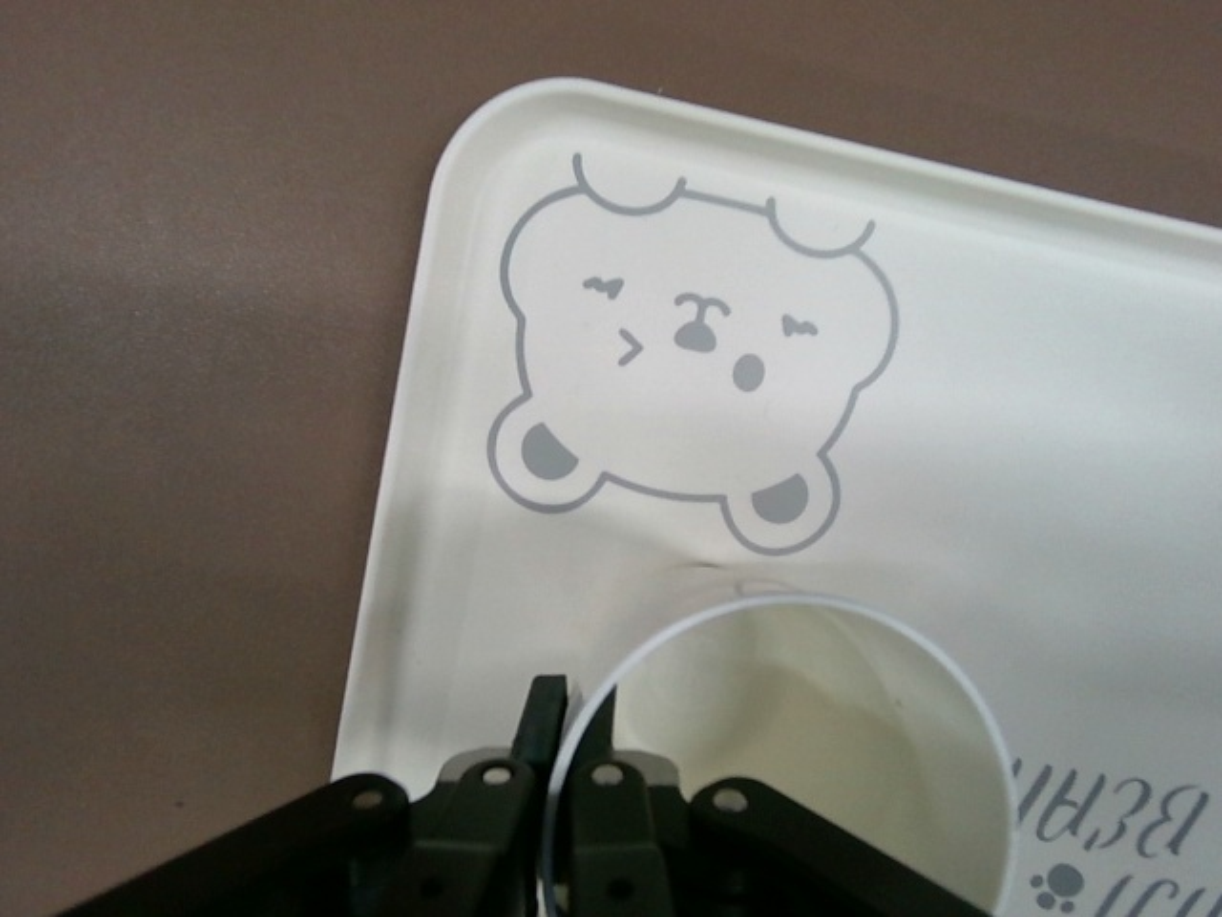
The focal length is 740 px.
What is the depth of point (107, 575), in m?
0.195
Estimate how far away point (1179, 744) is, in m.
0.212
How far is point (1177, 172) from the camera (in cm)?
19.5
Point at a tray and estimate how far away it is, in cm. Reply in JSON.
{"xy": [913, 386], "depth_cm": 19.6}
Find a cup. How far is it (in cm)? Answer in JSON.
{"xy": [739, 673], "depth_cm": 19.9}
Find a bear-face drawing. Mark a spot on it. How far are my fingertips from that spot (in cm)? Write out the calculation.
Where the fingertips would meet: pixel (570, 746), depth ≈ 16.4 cm
Bear-face drawing: pixel (701, 348), depth ≈ 19.2 cm
Forward = object depth − fingertip depth = 19.2 − 16.4 = 2.8 cm
Right of the fingertips ≈ 3.2 cm
Down from the fingertips ≈ -9.3 cm
Distance = √(forward² + right² + down²) = √(2.8² + 3.2² + (-9.3)²) = 10.2 cm
